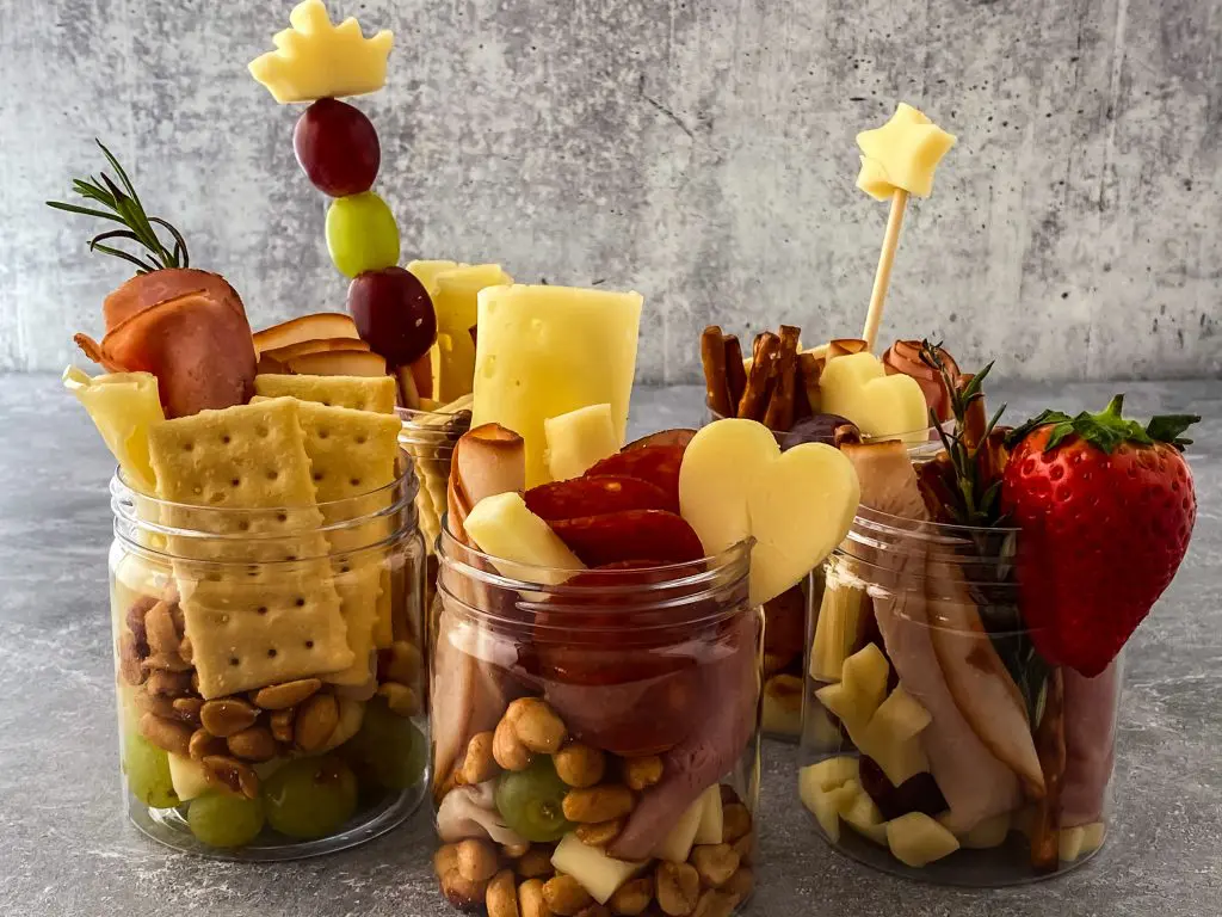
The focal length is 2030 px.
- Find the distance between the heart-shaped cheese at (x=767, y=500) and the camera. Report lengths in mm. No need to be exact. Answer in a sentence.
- The camera is 424 millimeters from the heart-shaped cheese at (x=767, y=500).
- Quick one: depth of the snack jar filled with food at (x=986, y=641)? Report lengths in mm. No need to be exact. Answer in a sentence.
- I'd estimate 448 millimeters.
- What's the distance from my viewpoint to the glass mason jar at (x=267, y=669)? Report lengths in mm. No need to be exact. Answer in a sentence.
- It's 450 millimeters away.
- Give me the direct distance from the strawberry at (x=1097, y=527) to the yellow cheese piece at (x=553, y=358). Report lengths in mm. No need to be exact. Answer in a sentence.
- I'd say 130 millimeters.
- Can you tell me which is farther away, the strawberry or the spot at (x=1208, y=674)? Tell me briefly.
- Farther: the spot at (x=1208, y=674)
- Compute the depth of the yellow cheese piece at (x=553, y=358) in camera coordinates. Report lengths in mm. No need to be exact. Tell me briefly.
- Estimated at 473 millimeters.
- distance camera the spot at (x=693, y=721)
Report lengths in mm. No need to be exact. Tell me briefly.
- Estimated at 419 millimeters.
